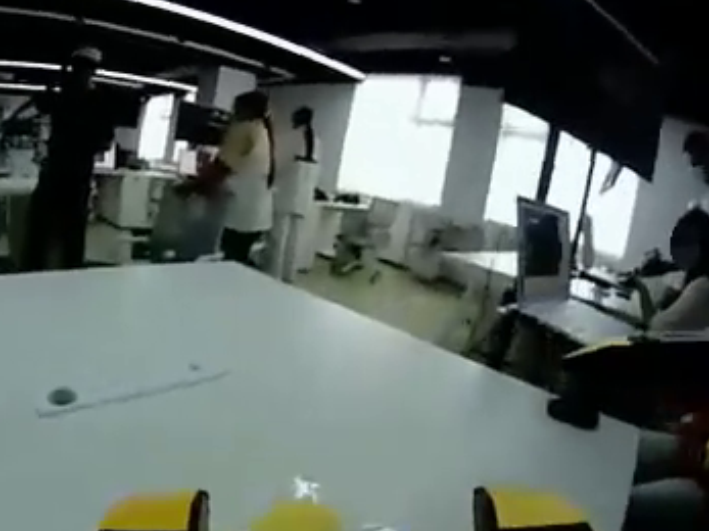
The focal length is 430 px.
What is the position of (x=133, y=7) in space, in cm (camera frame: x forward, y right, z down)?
(395.5, -255.8, -311.1)

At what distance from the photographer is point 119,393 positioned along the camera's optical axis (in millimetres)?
494

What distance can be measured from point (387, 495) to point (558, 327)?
0.56 m

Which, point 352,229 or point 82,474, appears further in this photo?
point 352,229

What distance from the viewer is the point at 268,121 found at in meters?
2.42

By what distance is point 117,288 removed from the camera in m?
0.88

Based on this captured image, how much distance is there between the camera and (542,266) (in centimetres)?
96.5

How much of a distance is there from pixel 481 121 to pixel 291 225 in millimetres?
2754

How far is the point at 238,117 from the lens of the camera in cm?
233.3

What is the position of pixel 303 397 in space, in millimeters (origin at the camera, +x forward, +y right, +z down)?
(594, -73, 188)

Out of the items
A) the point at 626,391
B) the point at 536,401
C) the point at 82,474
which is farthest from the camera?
the point at 536,401

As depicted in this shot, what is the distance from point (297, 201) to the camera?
12.089ft

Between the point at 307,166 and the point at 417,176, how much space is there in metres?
2.11

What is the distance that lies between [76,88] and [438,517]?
2.90m

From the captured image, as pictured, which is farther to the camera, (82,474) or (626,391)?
(82,474)

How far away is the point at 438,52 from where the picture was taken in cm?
428.9

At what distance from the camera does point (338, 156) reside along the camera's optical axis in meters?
6.02

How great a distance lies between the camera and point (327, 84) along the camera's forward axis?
20.161 feet

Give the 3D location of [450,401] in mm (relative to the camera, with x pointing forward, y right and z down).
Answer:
(661, 156, 217)

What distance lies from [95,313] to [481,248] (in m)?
4.51

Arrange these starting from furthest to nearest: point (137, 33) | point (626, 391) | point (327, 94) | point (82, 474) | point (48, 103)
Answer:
point (327, 94) → point (137, 33) → point (48, 103) → point (82, 474) → point (626, 391)

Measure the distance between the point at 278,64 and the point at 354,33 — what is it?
192.5 centimetres

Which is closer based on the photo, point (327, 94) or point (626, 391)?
point (626, 391)
